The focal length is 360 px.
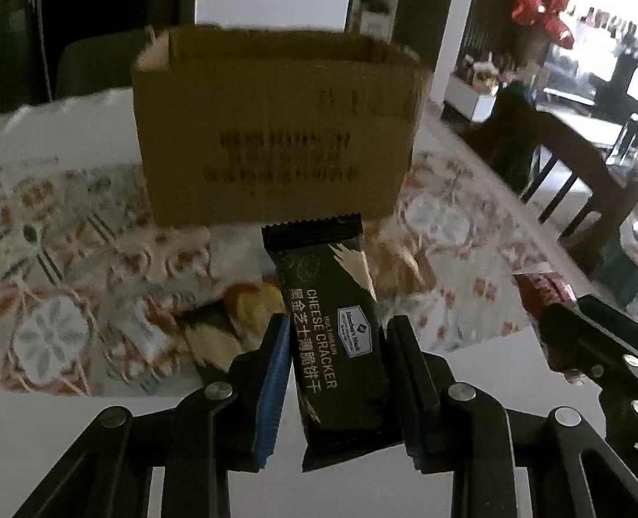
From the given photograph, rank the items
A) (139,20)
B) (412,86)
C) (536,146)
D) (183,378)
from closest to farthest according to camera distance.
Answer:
1. (183,378)
2. (412,86)
3. (536,146)
4. (139,20)

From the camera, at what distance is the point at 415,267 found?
0.264 m

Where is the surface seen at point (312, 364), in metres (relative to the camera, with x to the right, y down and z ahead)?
(-0.002, 0.034, 0.113)

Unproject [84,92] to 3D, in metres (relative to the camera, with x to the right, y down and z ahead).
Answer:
(-0.477, -0.320, 0.550)

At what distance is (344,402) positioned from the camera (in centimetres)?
10.8

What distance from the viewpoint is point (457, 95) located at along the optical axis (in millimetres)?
2174

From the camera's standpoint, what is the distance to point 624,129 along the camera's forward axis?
7.864ft

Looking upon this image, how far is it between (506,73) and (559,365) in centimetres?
266.2

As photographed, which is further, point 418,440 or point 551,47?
point 551,47

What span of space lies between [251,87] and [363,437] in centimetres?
22.5

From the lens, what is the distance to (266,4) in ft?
3.592

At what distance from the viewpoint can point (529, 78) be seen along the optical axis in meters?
2.041

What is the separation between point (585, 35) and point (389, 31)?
6.244 feet

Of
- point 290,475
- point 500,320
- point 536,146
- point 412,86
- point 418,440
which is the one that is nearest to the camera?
point 418,440

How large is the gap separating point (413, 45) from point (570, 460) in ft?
11.079

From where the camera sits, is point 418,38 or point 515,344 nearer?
point 515,344

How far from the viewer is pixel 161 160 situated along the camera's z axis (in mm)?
258

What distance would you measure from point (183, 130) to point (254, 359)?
0.674 feet

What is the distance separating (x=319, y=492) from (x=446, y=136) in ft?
1.671

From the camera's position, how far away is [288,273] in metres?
0.132

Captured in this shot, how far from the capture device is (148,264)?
279 mm

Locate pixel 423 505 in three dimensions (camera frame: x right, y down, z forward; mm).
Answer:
(58, 147, 169)

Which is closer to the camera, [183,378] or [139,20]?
[183,378]
